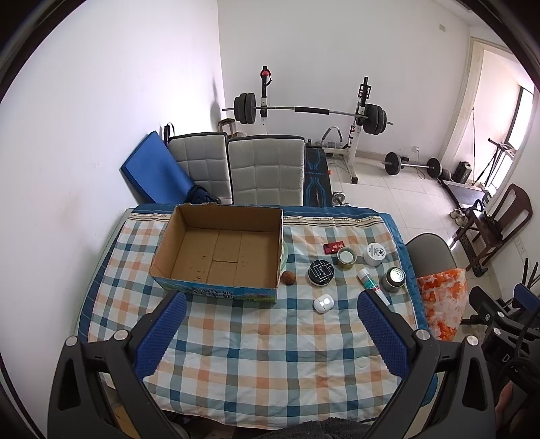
sensor-to-black round tin seen at (x=320, y=272) distance: 55.2 cm.
estimated depth of the brown walnut: 54.7 cm.
point-to-point distance the point at (x=316, y=293)–the point at (x=329, y=81): 210.6 cm.
